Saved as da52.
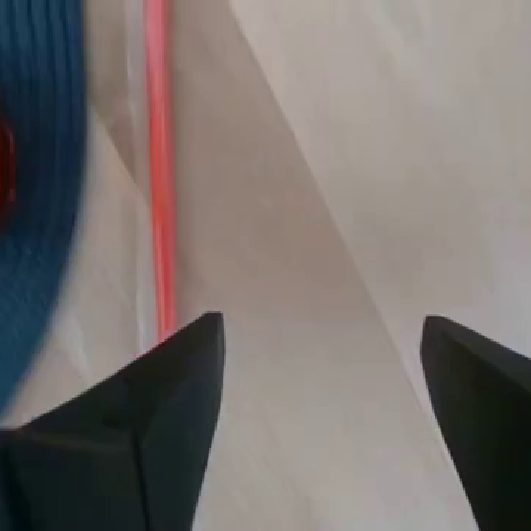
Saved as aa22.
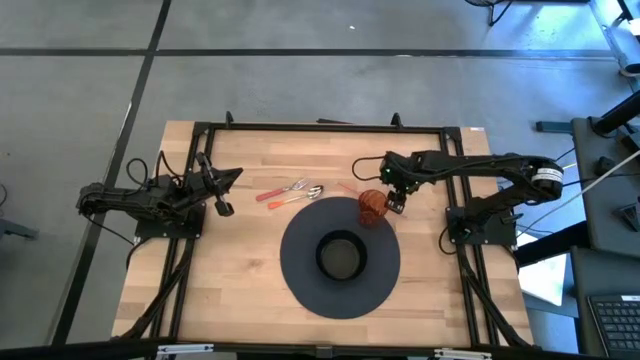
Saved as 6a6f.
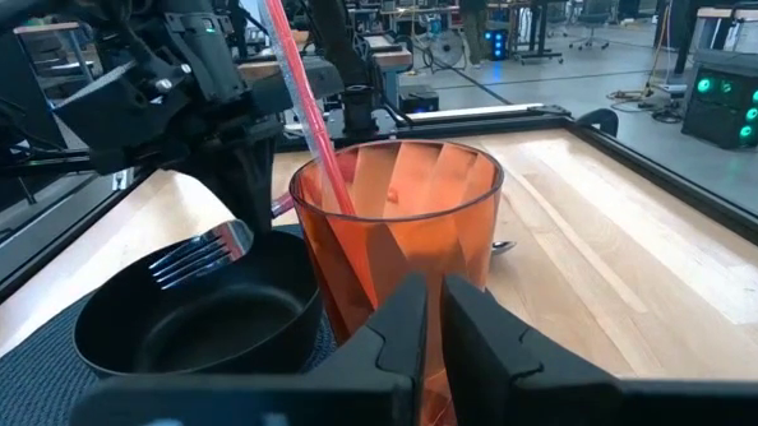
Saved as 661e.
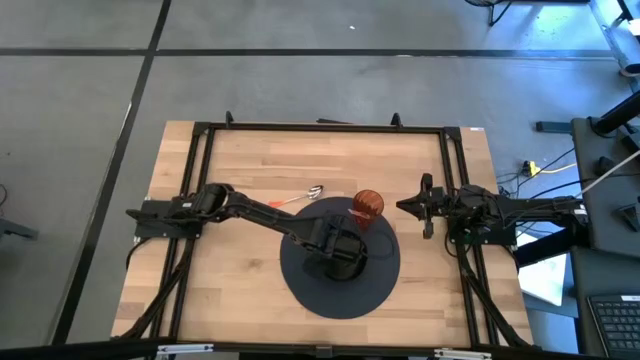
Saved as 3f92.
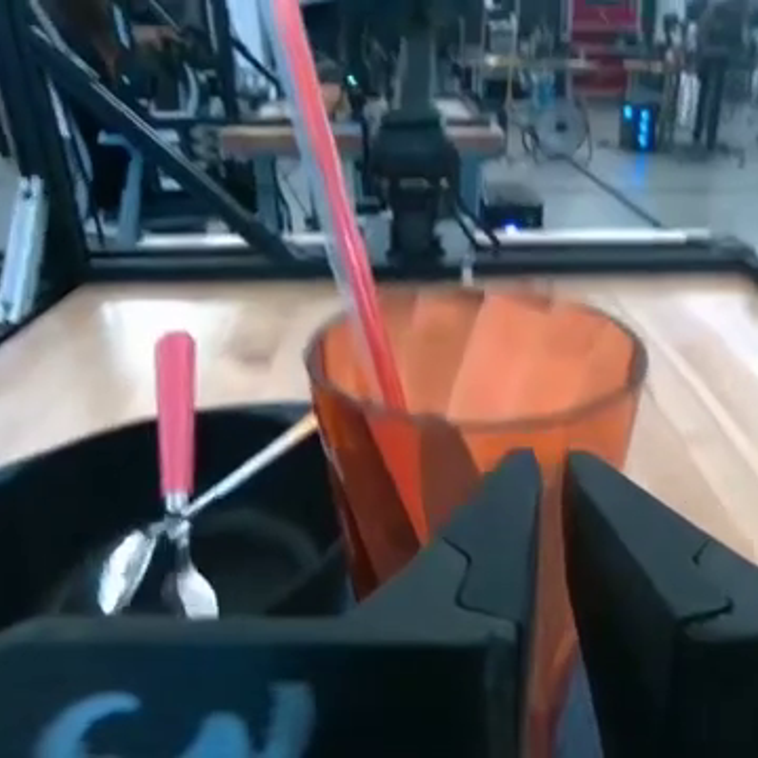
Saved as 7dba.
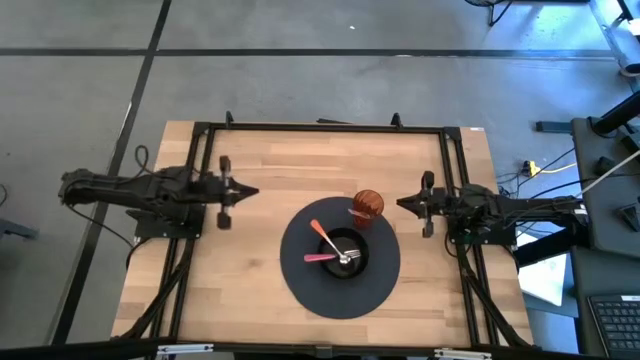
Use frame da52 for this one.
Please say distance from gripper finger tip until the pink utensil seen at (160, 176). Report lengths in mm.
73 mm
